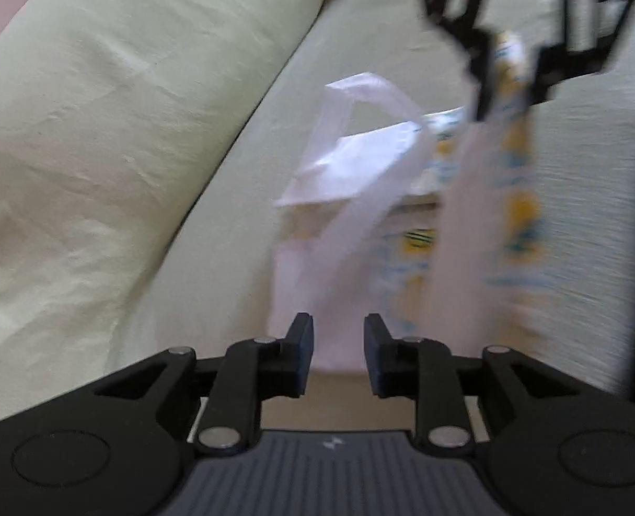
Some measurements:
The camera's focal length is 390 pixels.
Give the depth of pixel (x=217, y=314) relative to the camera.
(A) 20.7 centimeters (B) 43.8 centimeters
(B)
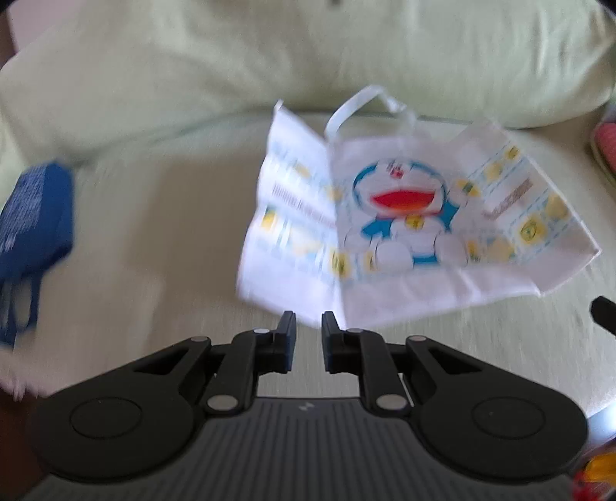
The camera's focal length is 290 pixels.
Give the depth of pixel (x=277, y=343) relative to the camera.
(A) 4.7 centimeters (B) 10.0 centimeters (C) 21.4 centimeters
(B)
